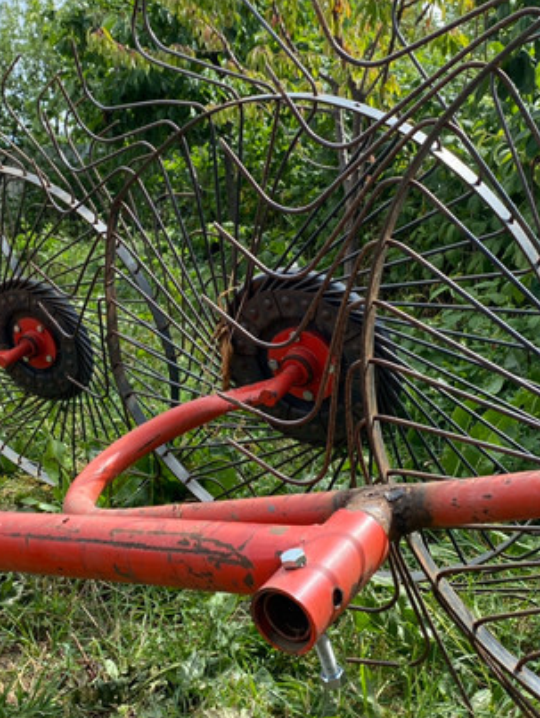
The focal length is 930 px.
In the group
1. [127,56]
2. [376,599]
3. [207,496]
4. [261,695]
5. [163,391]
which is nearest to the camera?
[261,695]

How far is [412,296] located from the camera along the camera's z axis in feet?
12.9

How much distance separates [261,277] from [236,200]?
19 cm

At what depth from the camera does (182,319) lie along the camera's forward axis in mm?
2426

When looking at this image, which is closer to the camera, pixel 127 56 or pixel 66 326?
pixel 66 326

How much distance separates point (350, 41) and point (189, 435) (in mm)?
2549

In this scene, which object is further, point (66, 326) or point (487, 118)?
point (487, 118)

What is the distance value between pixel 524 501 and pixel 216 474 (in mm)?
1616

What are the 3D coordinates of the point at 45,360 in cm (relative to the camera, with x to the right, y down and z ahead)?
(-72, 1, 293)

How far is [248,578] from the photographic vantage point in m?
1.11

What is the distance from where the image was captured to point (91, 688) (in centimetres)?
195

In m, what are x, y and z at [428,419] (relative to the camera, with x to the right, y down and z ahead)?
(0.39, 0.15, 2.28)

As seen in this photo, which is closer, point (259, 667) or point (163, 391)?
point (259, 667)

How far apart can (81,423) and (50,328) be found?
39 cm

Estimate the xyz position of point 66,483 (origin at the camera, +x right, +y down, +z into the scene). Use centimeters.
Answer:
(-64, 39, 289)

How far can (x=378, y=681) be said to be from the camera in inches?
75.4

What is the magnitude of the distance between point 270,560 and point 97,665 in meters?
1.09

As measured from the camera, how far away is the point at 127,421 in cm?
264

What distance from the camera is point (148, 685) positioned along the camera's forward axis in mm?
1939

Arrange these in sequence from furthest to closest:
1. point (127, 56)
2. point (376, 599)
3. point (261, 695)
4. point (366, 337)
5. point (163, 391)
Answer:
1. point (127, 56)
2. point (163, 391)
3. point (376, 599)
4. point (261, 695)
5. point (366, 337)

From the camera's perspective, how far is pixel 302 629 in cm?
104

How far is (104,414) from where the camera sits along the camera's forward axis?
10.0 feet

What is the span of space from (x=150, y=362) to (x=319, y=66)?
2.10 metres
